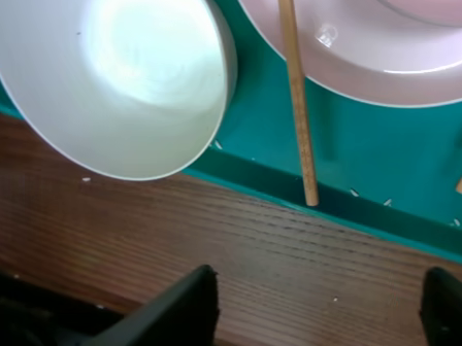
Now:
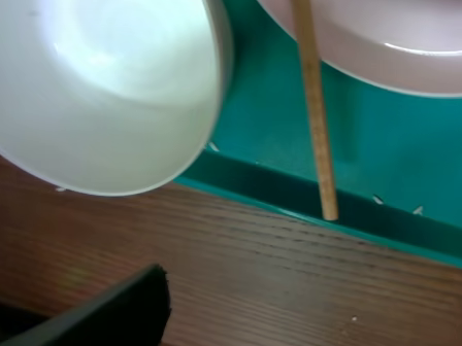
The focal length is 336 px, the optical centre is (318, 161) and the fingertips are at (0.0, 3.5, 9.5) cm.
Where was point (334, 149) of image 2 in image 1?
[316, 148]
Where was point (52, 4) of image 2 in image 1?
[91, 26]
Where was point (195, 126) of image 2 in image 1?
[204, 127]
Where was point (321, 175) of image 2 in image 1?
[304, 168]
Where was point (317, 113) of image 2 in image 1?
[301, 118]
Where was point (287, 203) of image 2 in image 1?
[279, 193]
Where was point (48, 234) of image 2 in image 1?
[71, 219]
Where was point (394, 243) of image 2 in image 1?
[366, 228]
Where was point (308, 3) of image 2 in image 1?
[296, 31]
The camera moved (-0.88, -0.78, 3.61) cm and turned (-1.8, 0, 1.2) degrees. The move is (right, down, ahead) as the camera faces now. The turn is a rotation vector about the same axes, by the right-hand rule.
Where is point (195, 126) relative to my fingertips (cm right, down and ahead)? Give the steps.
Match in image 1: (204, 127)
Lens distortion: small
Corrected for the turn = (204, 127) rotated by (1.8, 0, -1.2) degrees = (203, 119)
Shift in x = 203 − 195 = 8 px, too small to triangulate
Depth by eye ≈ 14.7 cm
Right of the camera = (x − centre x) × depth ÷ focal length = (195 − 318) × 14.7 ÷ 336 = -5.4 cm
Down from the camera = (y − centre y) × depth ÷ focal length = (126 − 161) × 14.7 ÷ 336 = -1.5 cm
From the fingertips = (right, down, depth) − fingertips = (-5.4, -1.5, 14.7) − (0.0, 3.5, 9.5) = (-5.4, -5.0, 5.2) cm
Would closing now pinch that exact spot? no
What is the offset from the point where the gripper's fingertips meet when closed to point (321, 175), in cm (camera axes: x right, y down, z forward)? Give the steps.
Match in image 1: (304, 168)
Lens distortion: small
Corrected for the turn = (304, 168) rotated by (1.8, 0, -1.2) degrees = (304, 158)
Shift in x = 304 − 321 = -17 px
Pixels from centre = 304 − 318 = -14 px
Depth = (focal length × move right − pixels from centre × move ahead) ÷ shift = (336 × (-0.88) − (-14) × 3.61) ÷ (-17) = (-295.68 − (-50.54)) ÷ (-17) = -245.14 ÷ (-17) = 14.4 cm
Right of the camera = (x − centre x) × depth ÷ focal length = (321 − 318) × 14.4 ÷ 336 = 0.1 cm
Down from the camera = (y − centre y) × depth ÷ focal length = (175 − 161) × 14.4 ÷ 336 = 0.6 cm
From the fingertips = (right, down, depth) − fingertips = (0.1, 0.6, 14.4) − (0.0, 3.5, 9.5) = (0.1, -2.9, 4.9) cm
Would closing now pinch that exact spot? no
